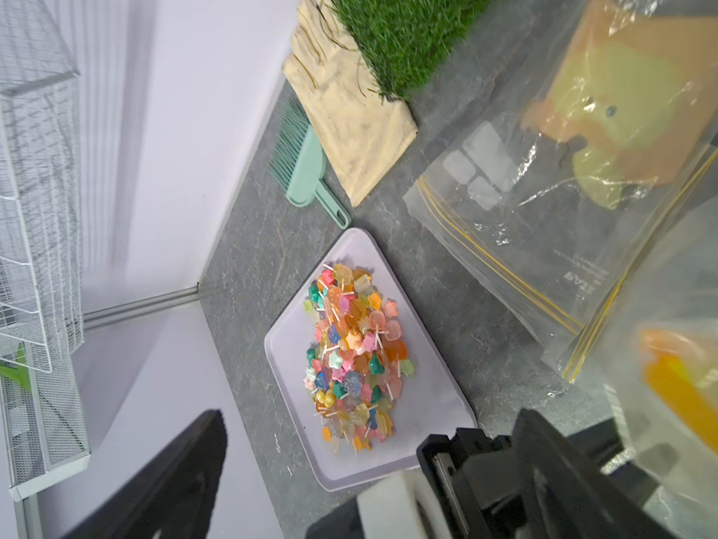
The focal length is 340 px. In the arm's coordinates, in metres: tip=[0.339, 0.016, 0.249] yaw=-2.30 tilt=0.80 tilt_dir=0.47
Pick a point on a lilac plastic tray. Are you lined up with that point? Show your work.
Lilac plastic tray: at (432, 408)
Going straight down, the gripper lands at: (579, 265)
Offset right in the picture ~ -0.128 m
Offset up in the picture ~ -0.181 m
Picture right, in the arm's axes = (cos(yaw), sin(yaw)) = (cos(-2.30), sin(-2.30)) = (-0.666, -0.746)
Picture up, in the arm's axes = (-sin(yaw), cos(yaw)) = (0.746, -0.666)
Move = offset right * picture right + offset up * picture up = -0.128 * (-0.666, -0.746) + (-0.181) * (0.746, -0.666) = (-0.050, 0.216) m
Target = tip + move = (0.339, 0.016) + (-0.050, 0.216) = (0.289, 0.232) m
Distance to move = sqrt((-0.050)**2 + 0.216**2) = 0.222 m
Lined up (within 0.02 m)? 0.222 >= 0.02, so no
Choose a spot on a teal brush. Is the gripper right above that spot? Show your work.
Teal brush: at (298, 162)
Going straight down, the gripper lands at: (579, 265)
Offset right in the picture ~ -0.359 m
Offset up in the picture ~ 0.078 m
Picture right, in the arm's axes = (cos(yaw), sin(yaw)) = (cos(-2.30), sin(-2.30)) = (-0.666, -0.746)
Picture up, in the arm's axes = (-sin(yaw), cos(yaw)) = (0.746, -0.666)
Move = offset right * picture right + offset up * picture up = -0.359 * (-0.666, -0.746) + 0.078 * (0.746, -0.666) = (0.297, 0.216) m
Target = tip + move = (0.339, 0.016) + (0.297, 0.216) = (0.636, 0.232) m
Distance to move = sqrt(0.297**2 + 0.216**2) = 0.367 m
Lined up (within 0.02 m)? 0.367 >= 0.02, so no
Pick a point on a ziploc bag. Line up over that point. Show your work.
Ziploc bag: at (552, 189)
Going straight down, the gripper lands at: (579, 265)
Offset right in the picture ~ -0.026 m
Offset up in the picture ~ 0.055 m
Picture right, in the arm's axes = (cos(yaw), sin(yaw)) = (cos(-2.30), sin(-2.30)) = (-0.666, -0.746)
Picture up, in the arm's axes = (-sin(yaw), cos(yaw)) = (0.746, -0.666)
Move = offset right * picture right + offset up * picture up = -0.026 * (-0.666, -0.746) + 0.055 * (0.746, -0.666) = (0.058, -0.017) m
Target = tip + move = (0.339, 0.016) + (0.058, -0.017) = (0.397, -0.001) m
Distance to move = sqrt(0.058**2 + (-0.017)**2) = 0.060 m
Lined up before moving (within 0.02 m)? 0.060 >= 0.02, so no
